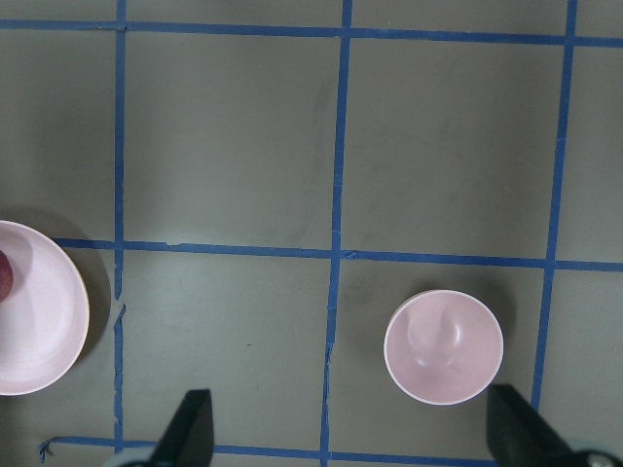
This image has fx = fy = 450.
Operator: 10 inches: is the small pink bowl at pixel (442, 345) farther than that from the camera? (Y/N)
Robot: Y
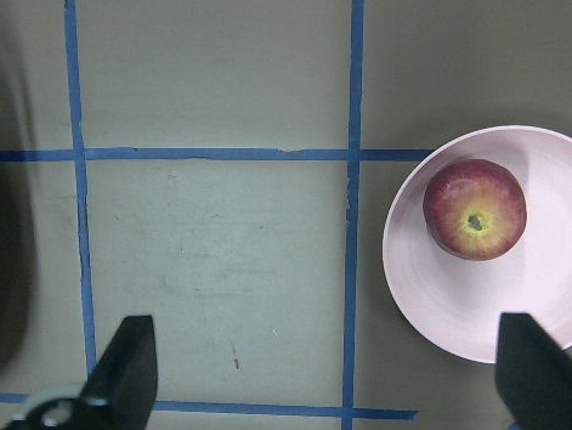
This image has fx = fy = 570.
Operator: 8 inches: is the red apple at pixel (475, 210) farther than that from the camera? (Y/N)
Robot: Y
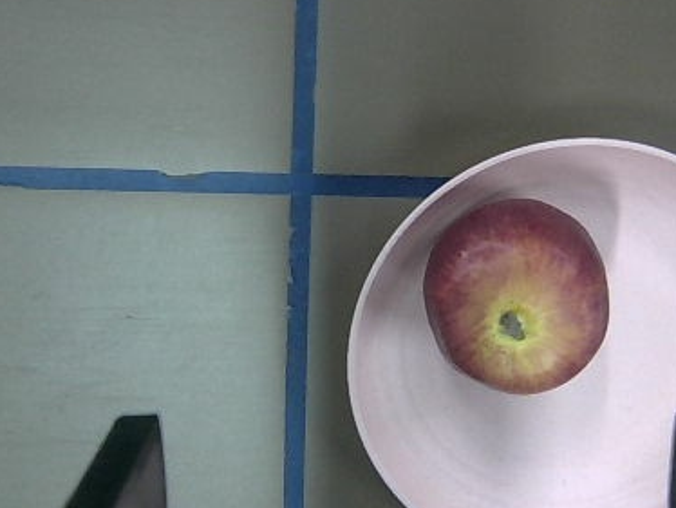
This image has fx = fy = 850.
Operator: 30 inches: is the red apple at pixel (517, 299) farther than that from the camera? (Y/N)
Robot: N
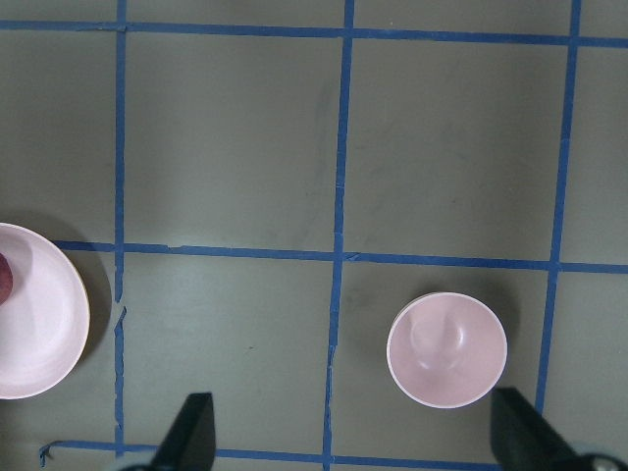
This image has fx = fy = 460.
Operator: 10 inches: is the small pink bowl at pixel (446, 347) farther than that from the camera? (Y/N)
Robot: Y
